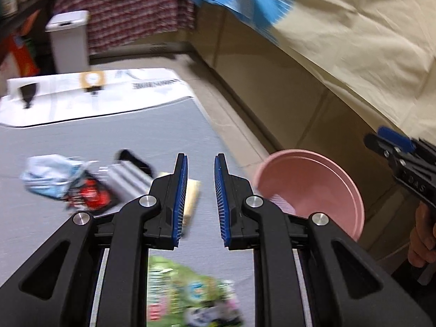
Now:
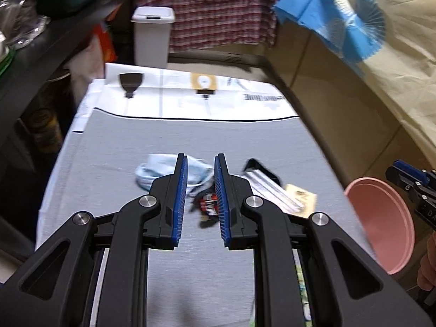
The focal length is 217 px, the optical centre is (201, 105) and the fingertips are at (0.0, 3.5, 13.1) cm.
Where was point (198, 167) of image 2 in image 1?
[65, 164]
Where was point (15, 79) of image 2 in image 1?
out of view
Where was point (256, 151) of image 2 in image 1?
[138, 141]
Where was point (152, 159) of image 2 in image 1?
[30, 162]
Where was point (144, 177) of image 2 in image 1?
[28, 180]
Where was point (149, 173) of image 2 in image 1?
[30, 176]
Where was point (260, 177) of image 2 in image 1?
[127, 169]
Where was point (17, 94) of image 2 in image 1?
out of view
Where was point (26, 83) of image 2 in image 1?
out of view
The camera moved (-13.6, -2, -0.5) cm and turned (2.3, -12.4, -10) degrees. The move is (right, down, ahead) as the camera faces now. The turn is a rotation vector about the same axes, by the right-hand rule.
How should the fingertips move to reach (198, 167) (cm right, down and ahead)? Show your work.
Same point in image 1: (65, 164)
Lens distortion: too large to triangulate
Depth by eye: about 28.6 cm
Right of the camera: about -0.4 cm
Down from the camera: about 8.4 cm
Offset = (right, down, depth) - fingertips = (-0.4, 8.4, 28.6) - (0.0, 3.5, 13.1) = (-0.4, 4.9, 15.5) cm
Between the fingers? no
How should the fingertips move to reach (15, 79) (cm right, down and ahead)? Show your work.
Same point in image 1: out of view, so can't triangulate
Depth by eye: about 18.1 cm
Right of the camera: about -21.5 cm
Down from the camera: about -3.1 cm
Offset = (right, down, depth) - fingertips = (-21.5, -3.1, 18.1) - (0.0, 3.5, 13.1) = (-21.5, -6.6, 5.0) cm
Between the fingers? no
